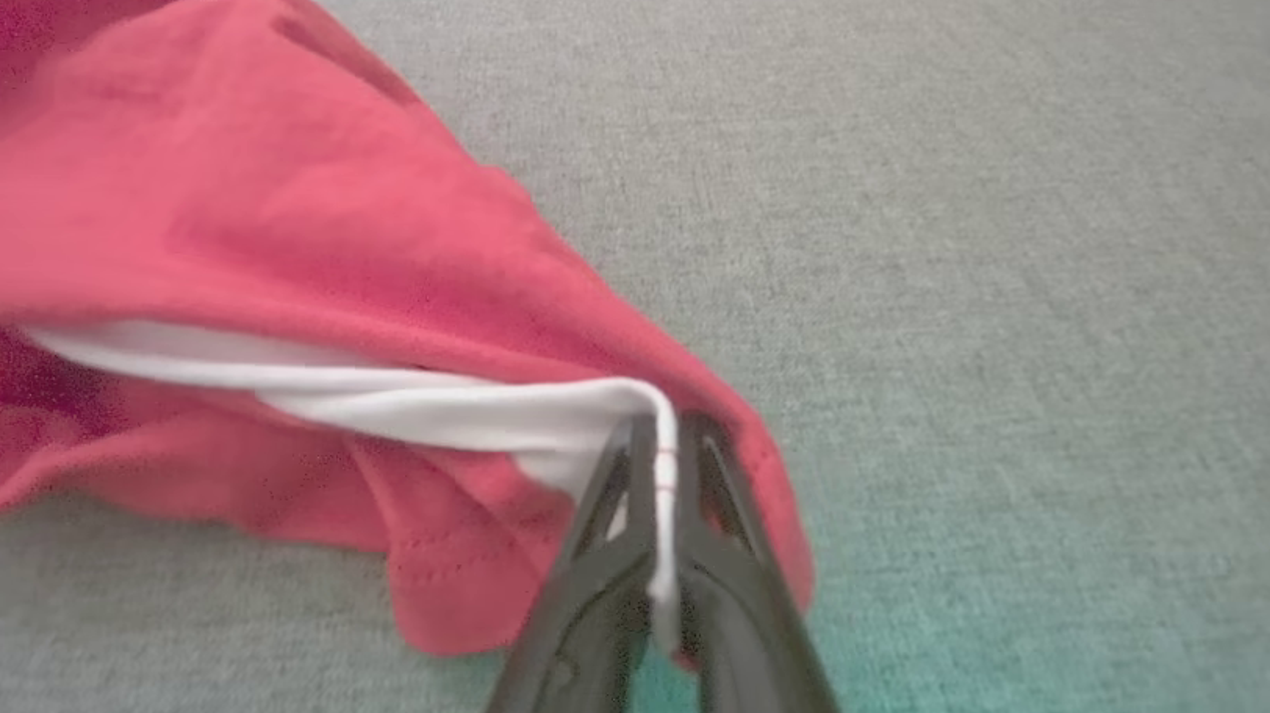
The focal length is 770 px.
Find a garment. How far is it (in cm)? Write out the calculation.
Location: (25, 136)
Edges: (170, 516), (319, 9)
Span in pixels = sqrt((319 - 170)**2 + (516 - 9)**2) = 528 px
Actual span ~ 10.4 cm
Depth = focal length * actual span / span in pixels = 770 * 10.4 / 528 = 15.2 cm
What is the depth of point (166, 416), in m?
0.129
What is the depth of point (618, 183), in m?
0.194
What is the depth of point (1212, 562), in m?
0.130
